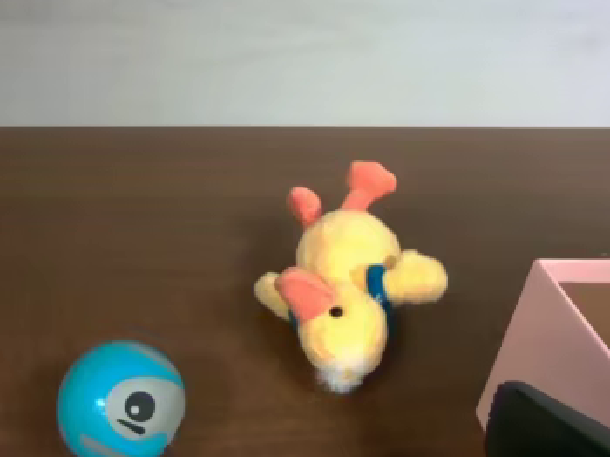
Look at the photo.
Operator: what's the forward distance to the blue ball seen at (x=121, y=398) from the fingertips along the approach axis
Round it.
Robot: 11 cm
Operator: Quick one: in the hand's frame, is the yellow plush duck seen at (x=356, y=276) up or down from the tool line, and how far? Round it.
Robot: down by 10 cm
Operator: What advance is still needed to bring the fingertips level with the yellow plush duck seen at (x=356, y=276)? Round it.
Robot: 21 cm
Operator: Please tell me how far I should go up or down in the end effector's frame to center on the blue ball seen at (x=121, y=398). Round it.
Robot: down by 10 cm
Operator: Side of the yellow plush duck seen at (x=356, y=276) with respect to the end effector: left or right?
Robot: right
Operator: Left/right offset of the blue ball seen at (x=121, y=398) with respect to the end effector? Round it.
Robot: left by 4 cm
